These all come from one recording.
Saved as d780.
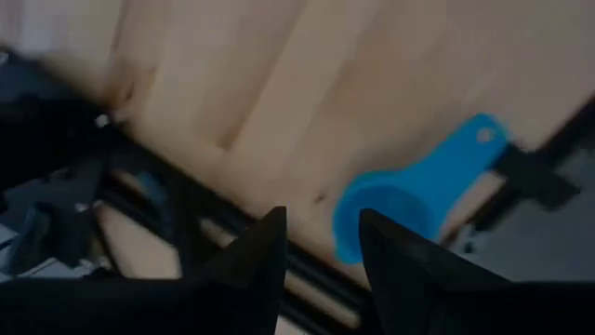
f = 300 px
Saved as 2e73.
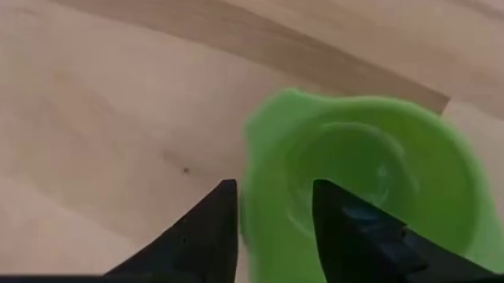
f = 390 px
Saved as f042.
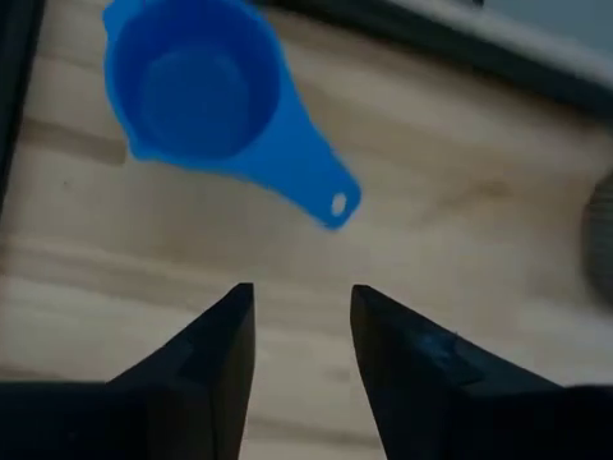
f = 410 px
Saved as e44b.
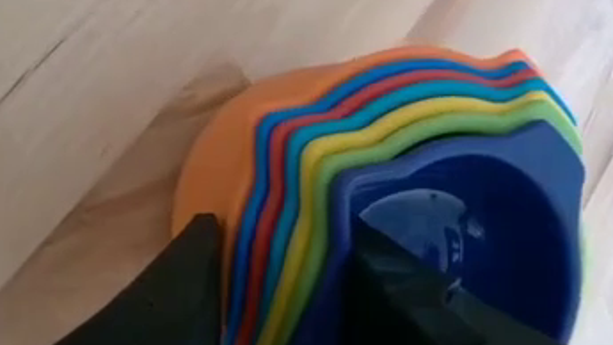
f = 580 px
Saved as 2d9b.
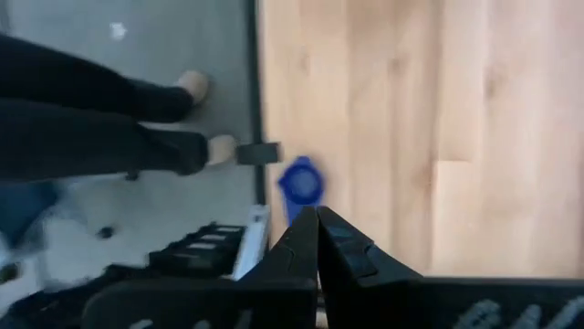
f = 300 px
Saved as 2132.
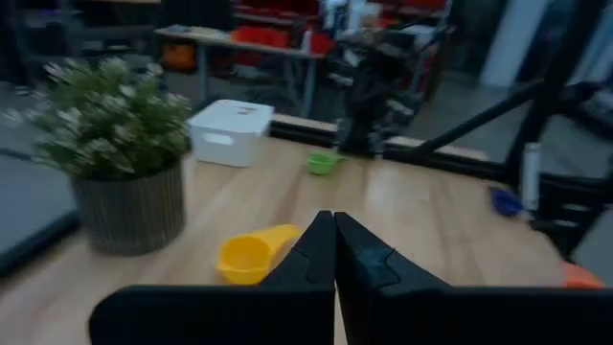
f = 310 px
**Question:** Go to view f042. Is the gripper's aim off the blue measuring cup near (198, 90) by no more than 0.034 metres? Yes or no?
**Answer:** No.

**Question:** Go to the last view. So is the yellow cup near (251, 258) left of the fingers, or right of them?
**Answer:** left

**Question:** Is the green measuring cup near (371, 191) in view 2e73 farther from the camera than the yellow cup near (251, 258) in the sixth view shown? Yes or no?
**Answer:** No.

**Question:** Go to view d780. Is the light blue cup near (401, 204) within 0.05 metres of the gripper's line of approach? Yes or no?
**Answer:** No.

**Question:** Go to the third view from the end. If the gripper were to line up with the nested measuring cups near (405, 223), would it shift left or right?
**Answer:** right

